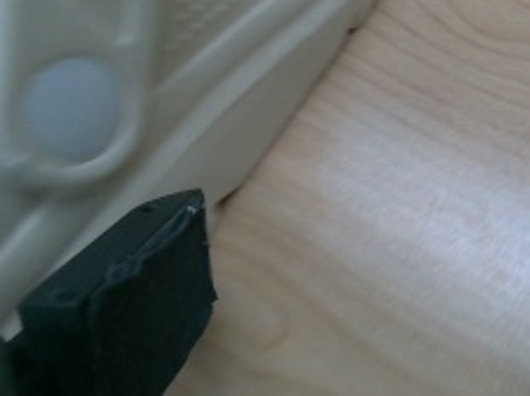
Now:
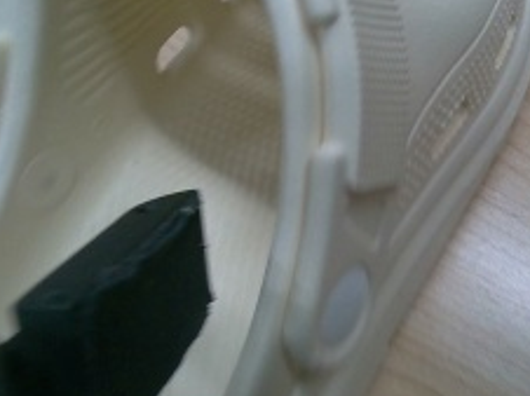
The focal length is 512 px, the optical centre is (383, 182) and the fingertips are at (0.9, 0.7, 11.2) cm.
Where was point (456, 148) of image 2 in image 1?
out of view
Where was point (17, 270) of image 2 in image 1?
out of view
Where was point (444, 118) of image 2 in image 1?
out of view
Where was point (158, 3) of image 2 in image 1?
out of view
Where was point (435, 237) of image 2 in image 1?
[264, 89]
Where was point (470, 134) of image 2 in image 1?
out of view
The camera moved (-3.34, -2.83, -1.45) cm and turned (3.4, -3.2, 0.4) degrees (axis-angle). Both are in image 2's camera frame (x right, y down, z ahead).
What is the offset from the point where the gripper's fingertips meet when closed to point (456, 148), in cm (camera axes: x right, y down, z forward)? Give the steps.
In image 1: out of view, so can't triangulate
Depth by eye ≈ 13.2 cm
Right of the camera = (x - centre x) × depth / focal length = (456 - 383) × 13.2 / 512 = 1.9 cm
Down from the camera = (y - centre y) × depth / focal length = (148 - 182) × 13.2 / 512 = -0.9 cm
From the fingertips = (right, down, depth) - fingertips = (1.9, -0.9, 13.2) - (0.9, 0.7, 11.2) = (1.0, -1.6, 2.0) cm
Would closing now pinch that exact spot? no
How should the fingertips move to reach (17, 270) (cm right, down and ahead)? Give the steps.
In image 1: out of view, so can't triangulate
Depth by eye ≈ 15.4 cm
Right of the camera = (x - centre x) × depth / focal length = (17 - 383) × 15.4 / 512 = -11.0 cm
Down from the camera = (y - centre y) × depth / focal length = (270 - 182) × 15.4 / 512 = 2.6 cm
From the fingertips = (right, down, depth) - fingertips = (-11.0, 2.6, 15.4) - (0.9, 0.7, 11.2) = (-11.9, 1.9, 4.2) cm
Would closing now pinch that exact spot? no
